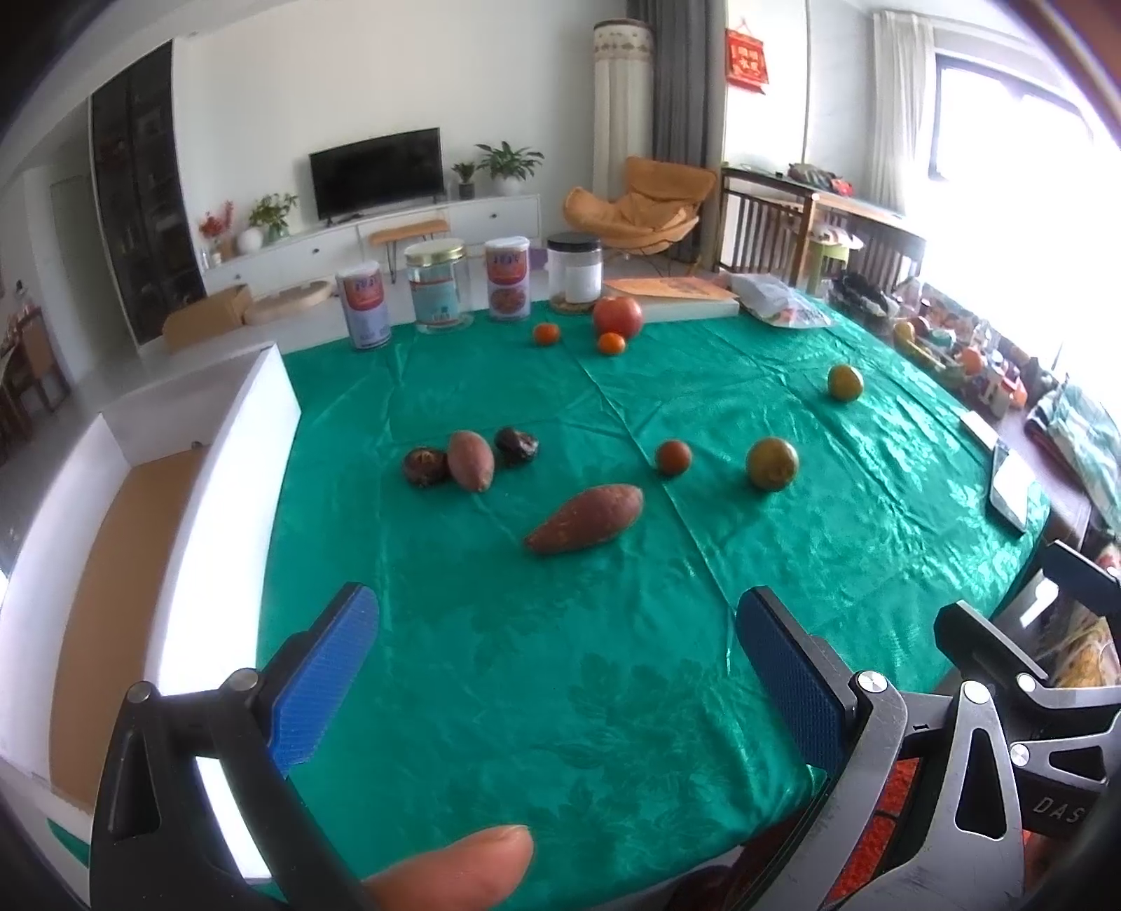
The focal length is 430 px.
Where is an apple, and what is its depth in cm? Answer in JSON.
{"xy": [617, 315], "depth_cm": 54.0}
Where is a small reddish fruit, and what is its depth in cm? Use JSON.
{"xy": [674, 456], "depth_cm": 36.1}
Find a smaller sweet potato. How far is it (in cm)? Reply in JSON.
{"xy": [471, 460], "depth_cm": 34.5}
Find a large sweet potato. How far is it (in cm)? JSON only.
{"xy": [585, 518], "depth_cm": 30.3}
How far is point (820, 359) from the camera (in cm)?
55.3
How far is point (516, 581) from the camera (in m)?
0.30
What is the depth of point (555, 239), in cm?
59.1
